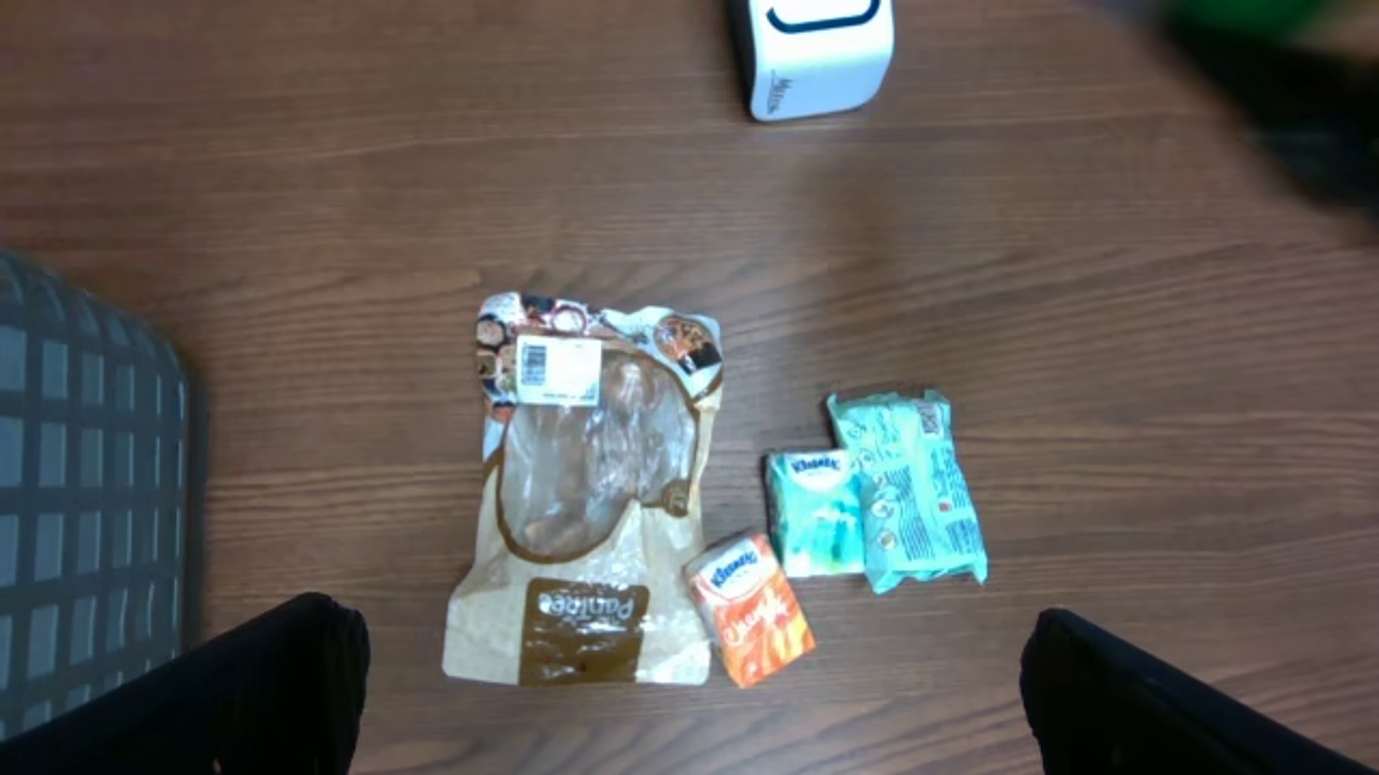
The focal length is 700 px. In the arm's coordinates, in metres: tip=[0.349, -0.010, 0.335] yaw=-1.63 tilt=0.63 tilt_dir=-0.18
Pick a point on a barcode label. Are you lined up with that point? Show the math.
Barcode label: at (556, 362)
Going straight down, the gripper lands at: (640, 536)
Offset right in the picture ~ -0.051 m
Offset up in the picture ~ 0.099 m
Picture right, in the arm's axes = (cos(yaw), sin(yaw)) = (cos(-1.63), sin(-1.63)) = (-0.059, -0.998)
Picture up, in the arm's axes = (-sin(yaw), cos(yaw)) = (0.998, -0.059)
Move = offset right * picture right + offset up * picture up = -0.051 * (-0.059, -0.998) + 0.099 * (0.998, -0.059) = (0.102, 0.045) m
Goal = tip + move = (0.349, -0.010) + (0.102, 0.045) = (0.451, 0.035) m
Length of the move = sqrt(0.102**2 + 0.045**2) = 0.111 m
Lined up (within 0.02 m)? 0.111 >= 0.02, so no
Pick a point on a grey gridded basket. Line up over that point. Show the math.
Grey gridded basket: at (93, 377)
Going straight down, the gripper lands at: (640, 536)
Offset right in the picture ~ -0.247 m
Offset up in the picture ~ 0.070 m
Picture right, in the arm's axes = (cos(yaw), sin(yaw)) = (cos(-1.63), sin(-1.63)) = (-0.059, -0.998)
Picture up, in the arm's axes = (-sin(yaw), cos(yaw)) = (0.998, -0.059)
Move = offset right * picture right + offset up * picture up = -0.247 * (-0.059, -0.998) + 0.070 * (0.998, -0.059) = (0.084, 0.242) m
Goal = tip + move = (0.349, -0.010) + (0.084, 0.242) = (0.433, 0.232) m
Length of the move = sqrt(0.084**2 + 0.242**2) = 0.256 m
Lined up already (within 0.02 m)? 0.256 >= 0.02, so no
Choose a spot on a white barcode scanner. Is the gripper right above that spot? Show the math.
White barcode scanner: at (815, 44)
Going straight down, the gripper lands at: (640, 536)
Offset right in the picture ~ 0.097 m
Offset up in the picture ~ 0.292 m
Picture right, in the arm's axes = (cos(yaw), sin(yaw)) = (cos(-1.63), sin(-1.63)) = (-0.059, -0.998)
Picture up, in the arm's axes = (-sin(yaw), cos(yaw)) = (0.998, -0.059)
Move = offset right * picture right + offset up * picture up = 0.097 * (-0.059, -0.998) + 0.292 * (0.998, -0.059) = (0.286, -0.114) m
Goal = tip + move = (0.349, -0.010) + (0.286, -0.114) = (0.635, -0.124) m
Length of the move = sqrt(0.286**2 + (-0.114)**2) = 0.308 m
Lined up (within 0.02 m)? 0.308 >= 0.02, so no
